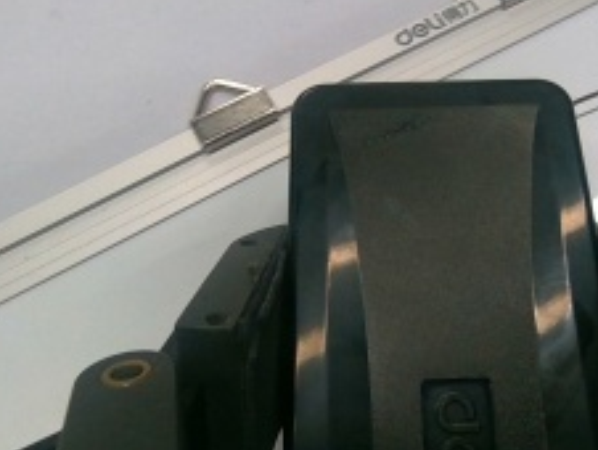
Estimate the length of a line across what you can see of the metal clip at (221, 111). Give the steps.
Real size ≈ 1.8 cm
Edges: (191, 127), (264, 90)
Size in the image = √((264 - 191)² + (127 - 90)²) = 82 px
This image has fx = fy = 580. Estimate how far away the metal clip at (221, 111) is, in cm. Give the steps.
Depth = focal length × real size / size in the image = 580 × 1.8 / 82 = 12.7 cm
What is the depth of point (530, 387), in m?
0.073
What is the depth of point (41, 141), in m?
0.144
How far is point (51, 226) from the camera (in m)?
0.121
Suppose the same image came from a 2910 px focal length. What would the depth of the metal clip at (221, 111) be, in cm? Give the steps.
Depth = focal length × real size / size in the image = 2910 × 1.8 / 82 = 63.9 cm
